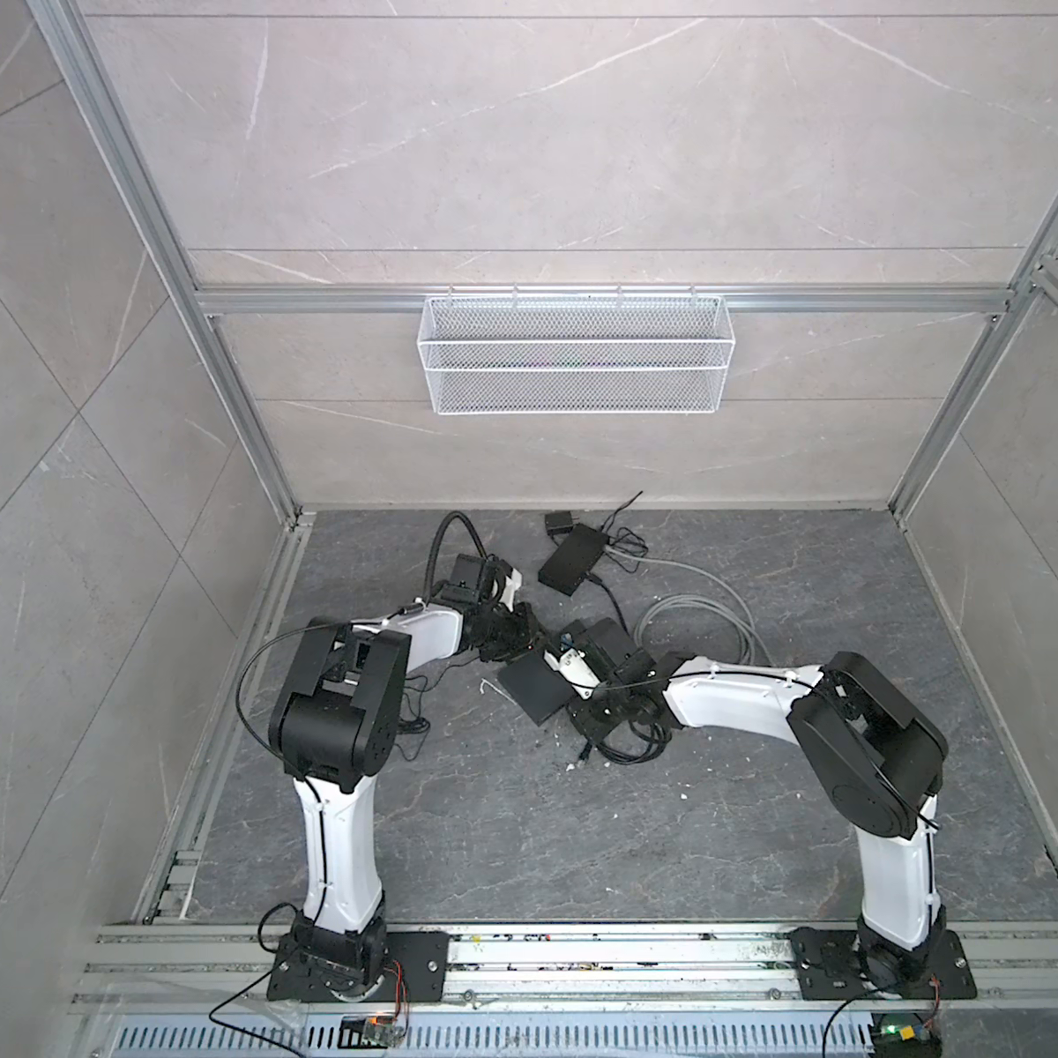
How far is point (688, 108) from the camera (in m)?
0.770
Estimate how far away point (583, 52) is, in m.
0.724
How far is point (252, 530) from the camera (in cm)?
117.9
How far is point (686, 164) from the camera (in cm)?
81.3
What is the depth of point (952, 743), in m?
0.937
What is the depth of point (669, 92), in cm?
75.5
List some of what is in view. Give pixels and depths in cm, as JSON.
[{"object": "black power adapter with cable", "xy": [558, 523], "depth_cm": 120.0}, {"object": "long black ethernet cable", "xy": [589, 574], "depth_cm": 112.4}, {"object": "white wire mesh basket", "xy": [471, 366], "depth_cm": 95.9}, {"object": "aluminium mounting rail", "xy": [126, 967], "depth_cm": 75.7}]
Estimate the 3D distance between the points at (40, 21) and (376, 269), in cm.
40.3
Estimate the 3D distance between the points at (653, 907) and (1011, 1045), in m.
0.402
